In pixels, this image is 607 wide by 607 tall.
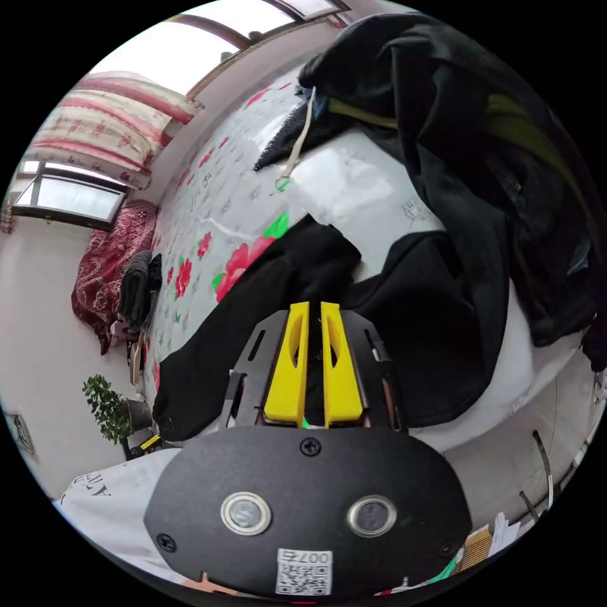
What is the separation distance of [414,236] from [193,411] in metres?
0.628

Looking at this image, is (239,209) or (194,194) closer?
(239,209)

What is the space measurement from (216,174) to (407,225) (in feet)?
2.586

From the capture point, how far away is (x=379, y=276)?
0.187 meters

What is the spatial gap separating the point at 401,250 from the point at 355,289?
0.079m

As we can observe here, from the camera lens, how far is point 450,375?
0.140m

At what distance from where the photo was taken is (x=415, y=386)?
0.162 metres

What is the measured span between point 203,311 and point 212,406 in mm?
251

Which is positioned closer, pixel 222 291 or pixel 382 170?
pixel 382 170

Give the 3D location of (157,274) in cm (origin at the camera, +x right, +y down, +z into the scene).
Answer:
(-79.7, -19.3, 75.0)

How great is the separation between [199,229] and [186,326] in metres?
0.349

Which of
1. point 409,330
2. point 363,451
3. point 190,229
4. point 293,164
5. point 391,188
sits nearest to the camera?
point 363,451

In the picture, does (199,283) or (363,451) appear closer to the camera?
(363,451)

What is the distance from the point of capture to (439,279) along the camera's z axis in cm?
13.0

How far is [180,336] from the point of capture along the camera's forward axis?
1.734 feet

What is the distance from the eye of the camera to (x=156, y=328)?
73.8cm

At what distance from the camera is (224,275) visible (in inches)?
15.70

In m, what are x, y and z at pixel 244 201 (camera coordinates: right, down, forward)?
(-0.158, -0.284, 0.400)

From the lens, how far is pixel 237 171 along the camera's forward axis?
464mm

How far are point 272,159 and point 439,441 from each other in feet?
2.061

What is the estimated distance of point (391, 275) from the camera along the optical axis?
16.7cm

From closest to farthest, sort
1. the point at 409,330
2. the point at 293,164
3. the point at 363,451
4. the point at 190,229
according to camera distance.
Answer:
the point at 363,451
the point at 409,330
the point at 293,164
the point at 190,229

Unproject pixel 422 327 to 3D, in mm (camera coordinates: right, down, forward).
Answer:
(120, 18, 158)
